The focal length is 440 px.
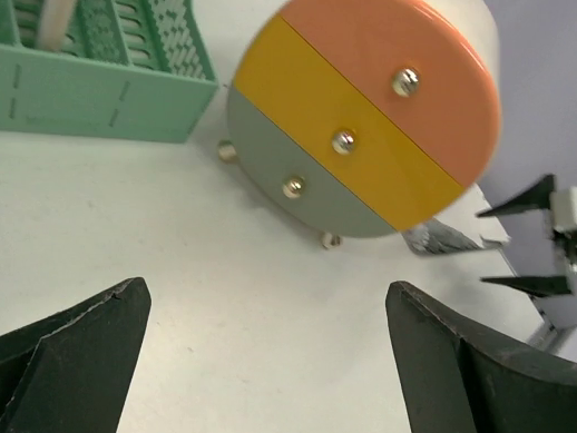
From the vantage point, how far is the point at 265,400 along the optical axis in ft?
1.22

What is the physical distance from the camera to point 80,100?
365 millimetres

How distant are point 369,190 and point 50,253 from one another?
28.1cm

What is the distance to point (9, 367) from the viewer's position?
0.07m

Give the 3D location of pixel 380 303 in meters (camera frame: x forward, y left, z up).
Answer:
(0.513, -0.108, -0.103)

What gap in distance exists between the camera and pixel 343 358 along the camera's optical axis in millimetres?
443

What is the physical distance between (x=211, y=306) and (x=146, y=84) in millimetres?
201

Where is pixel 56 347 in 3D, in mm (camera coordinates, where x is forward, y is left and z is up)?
(89, 49, -28)

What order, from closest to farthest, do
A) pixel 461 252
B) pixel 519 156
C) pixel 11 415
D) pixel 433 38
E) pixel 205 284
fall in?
pixel 11 415 < pixel 433 38 < pixel 205 284 < pixel 461 252 < pixel 519 156

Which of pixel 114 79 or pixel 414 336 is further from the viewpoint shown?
pixel 114 79

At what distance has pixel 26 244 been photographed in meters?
0.33

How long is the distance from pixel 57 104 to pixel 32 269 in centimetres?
13.8

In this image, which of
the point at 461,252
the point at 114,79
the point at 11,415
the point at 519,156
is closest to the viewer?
the point at 11,415

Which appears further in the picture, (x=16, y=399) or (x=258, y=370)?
(x=258, y=370)

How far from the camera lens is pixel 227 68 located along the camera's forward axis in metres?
0.57

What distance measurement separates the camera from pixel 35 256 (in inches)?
12.88

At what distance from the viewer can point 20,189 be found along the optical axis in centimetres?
34.7

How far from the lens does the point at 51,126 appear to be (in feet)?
1.24

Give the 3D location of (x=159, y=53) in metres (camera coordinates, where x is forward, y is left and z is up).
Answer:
(0.499, 0.145, 0.183)

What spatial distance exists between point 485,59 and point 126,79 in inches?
11.15

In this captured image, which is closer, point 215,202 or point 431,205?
point 431,205

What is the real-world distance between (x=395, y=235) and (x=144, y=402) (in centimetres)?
39.5

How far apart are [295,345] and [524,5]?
0.67 meters
